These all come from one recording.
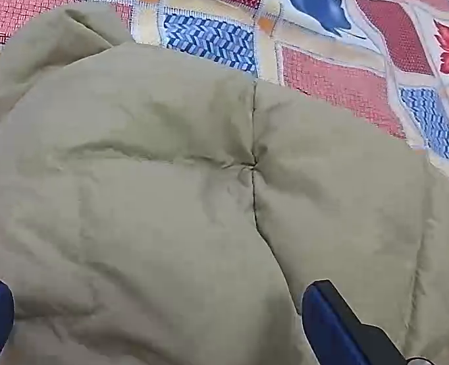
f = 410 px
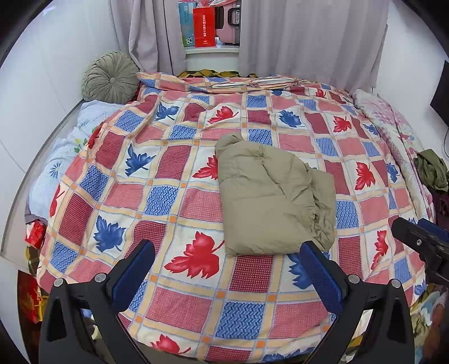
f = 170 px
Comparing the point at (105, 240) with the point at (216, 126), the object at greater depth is the point at (216, 126).
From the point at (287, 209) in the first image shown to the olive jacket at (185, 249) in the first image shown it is 4.2 centimeters.
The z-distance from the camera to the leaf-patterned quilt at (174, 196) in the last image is 49.6 centimeters.
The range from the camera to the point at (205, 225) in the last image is 45.8 centimeters.
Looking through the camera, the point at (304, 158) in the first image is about 15.7 centimeters away.
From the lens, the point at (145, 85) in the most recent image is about 75.6 centimeters away.
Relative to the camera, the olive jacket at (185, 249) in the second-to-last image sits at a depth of 12.9 centimeters.
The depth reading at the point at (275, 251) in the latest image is 33.9 centimeters.
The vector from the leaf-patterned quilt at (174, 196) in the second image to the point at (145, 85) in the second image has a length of 71.8 centimeters.
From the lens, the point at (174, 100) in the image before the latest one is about 15.2 centimeters away.
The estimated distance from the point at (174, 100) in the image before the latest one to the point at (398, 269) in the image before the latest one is 11.0 centimeters.
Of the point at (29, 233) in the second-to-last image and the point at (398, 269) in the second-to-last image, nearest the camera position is the point at (29, 233) in the second-to-last image.
